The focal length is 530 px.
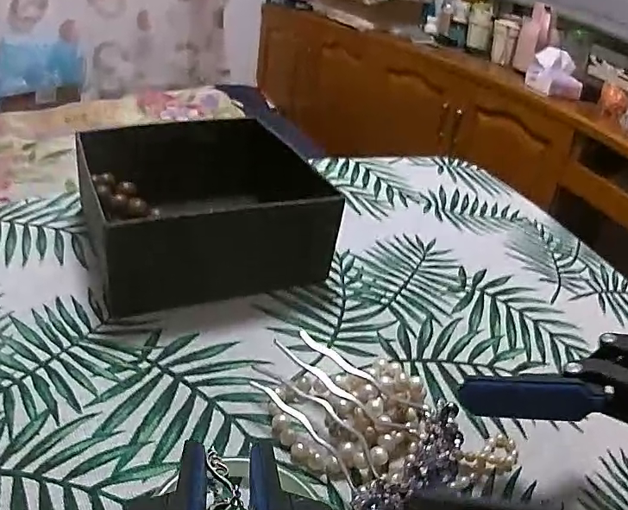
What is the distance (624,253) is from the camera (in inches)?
48.52

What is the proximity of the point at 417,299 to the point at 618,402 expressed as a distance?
152 millimetres

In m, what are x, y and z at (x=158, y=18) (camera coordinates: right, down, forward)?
(-0.590, -0.980, 1.946)

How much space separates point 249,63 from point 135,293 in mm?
2260

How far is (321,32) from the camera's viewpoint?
1928mm

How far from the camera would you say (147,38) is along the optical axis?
6.450 feet

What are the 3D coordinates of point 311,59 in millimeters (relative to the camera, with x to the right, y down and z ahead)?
(11, -777, 2019)

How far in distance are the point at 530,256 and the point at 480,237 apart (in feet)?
0.145

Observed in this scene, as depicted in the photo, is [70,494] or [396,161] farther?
[396,161]

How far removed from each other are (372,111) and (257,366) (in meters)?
1.659

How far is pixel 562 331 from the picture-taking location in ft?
1.049

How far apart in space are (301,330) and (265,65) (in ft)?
7.332

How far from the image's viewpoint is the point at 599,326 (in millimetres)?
335

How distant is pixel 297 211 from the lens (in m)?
0.271

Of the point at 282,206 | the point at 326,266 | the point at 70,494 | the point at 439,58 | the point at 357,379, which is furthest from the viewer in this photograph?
the point at 439,58

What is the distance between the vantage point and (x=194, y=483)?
0.096m

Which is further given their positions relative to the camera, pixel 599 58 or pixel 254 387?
pixel 599 58

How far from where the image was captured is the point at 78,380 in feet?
0.715

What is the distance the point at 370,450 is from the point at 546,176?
4.147 ft

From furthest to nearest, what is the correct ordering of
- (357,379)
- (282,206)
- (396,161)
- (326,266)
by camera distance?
(396,161) > (326,266) > (282,206) > (357,379)

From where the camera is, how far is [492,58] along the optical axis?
1658 mm

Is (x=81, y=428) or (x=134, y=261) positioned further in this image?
(x=134, y=261)

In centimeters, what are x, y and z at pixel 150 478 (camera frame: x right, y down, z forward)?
(-6.2, 8.6, 18.5)
